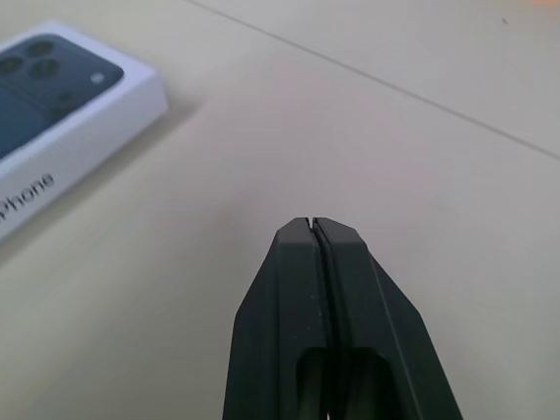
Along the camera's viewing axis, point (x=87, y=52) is 7.9 inches out.
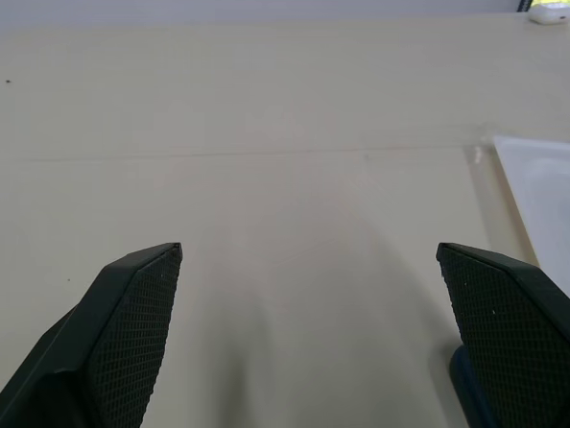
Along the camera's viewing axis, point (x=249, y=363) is 5.7 inches out.
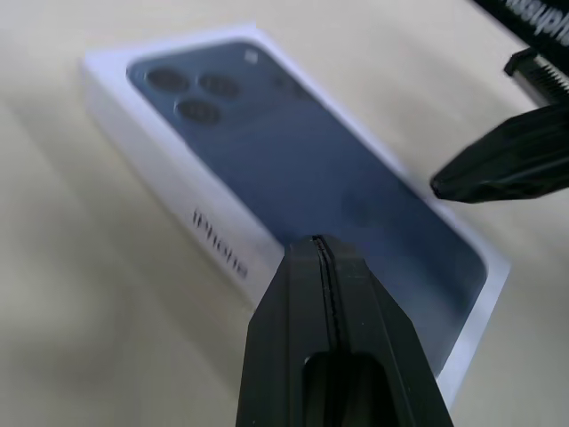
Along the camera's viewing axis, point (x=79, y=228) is 4.7 inches out.
